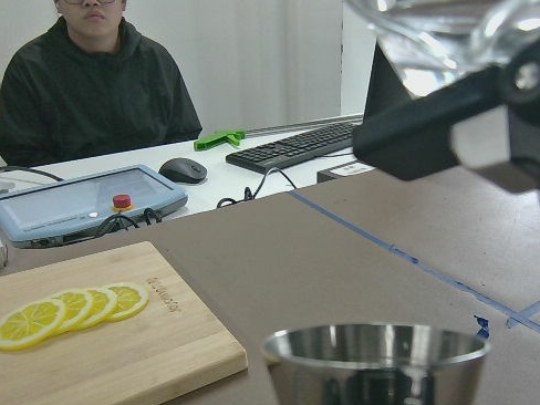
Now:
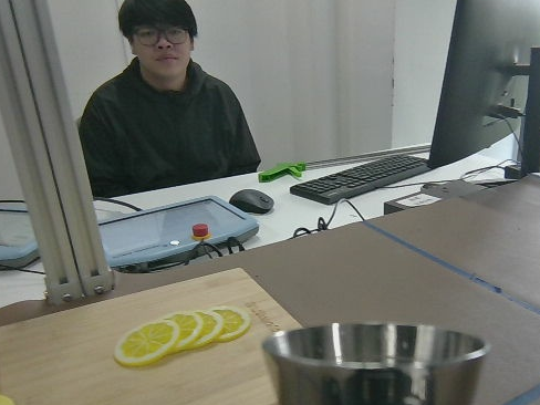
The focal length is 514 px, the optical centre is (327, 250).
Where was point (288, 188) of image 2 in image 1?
[224, 157]
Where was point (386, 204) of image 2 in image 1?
[319, 173]
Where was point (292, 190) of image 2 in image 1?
[228, 159]
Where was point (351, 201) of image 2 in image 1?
[284, 171]
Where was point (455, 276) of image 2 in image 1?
[373, 247]
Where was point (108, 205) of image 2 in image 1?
[28, 175]
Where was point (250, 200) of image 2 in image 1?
[181, 170]
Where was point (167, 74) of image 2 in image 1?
[96, 34]
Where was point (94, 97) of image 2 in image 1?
[16, 59]
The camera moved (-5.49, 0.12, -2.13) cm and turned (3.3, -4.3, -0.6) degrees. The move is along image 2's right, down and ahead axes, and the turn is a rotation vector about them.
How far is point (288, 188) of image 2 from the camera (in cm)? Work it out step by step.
Same point in image 1: (224, 157)
Lens distortion: small
With the camera's turn undone = (224, 157) rotated by (-3.3, 4.3, 0.6) degrees = (265, 187)
Parallax in x = 265 - 288 = -23 px
Pixels from centre = 265 - 327 = -62 px
Depth = (focal length * move right - pixels from centre * move ahead) / parallax = (514 * (-5.49) - (-62) * (-2.13)) / (-23) = (-2821.86 - 132.06) / (-23) = -2953.92 / (-23) = 128.4 cm
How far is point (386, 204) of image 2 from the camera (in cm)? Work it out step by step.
Same point in image 1: (319, 173)
Lens distortion: small
With the camera's turn undone = (319, 173) rotated by (-3.3, 4.3, 0.6) degrees = (358, 203)
Parallax in x = 358 - 386 = -28 px
Pixels from centre = 358 - 327 = 31 px
Depth = (focal length * move right - pixels from centre * move ahead) / parallax = (514 * (-5.49) - 31 * (-2.13)) / (-28) = (-2821.86 - (-66.03)) / (-28) = -2755.83 / (-28) = 98.4 cm
